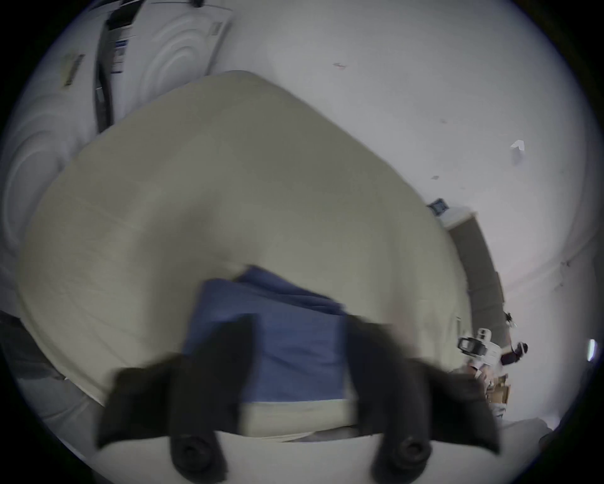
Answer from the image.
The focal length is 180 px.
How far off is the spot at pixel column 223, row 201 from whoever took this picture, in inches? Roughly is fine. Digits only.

11

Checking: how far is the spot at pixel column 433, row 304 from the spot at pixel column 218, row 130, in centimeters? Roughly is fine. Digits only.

90

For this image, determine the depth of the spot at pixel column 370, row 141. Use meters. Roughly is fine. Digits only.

0.90

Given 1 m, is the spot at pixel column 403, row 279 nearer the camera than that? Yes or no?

Yes

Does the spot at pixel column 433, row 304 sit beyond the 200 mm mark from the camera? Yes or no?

Yes

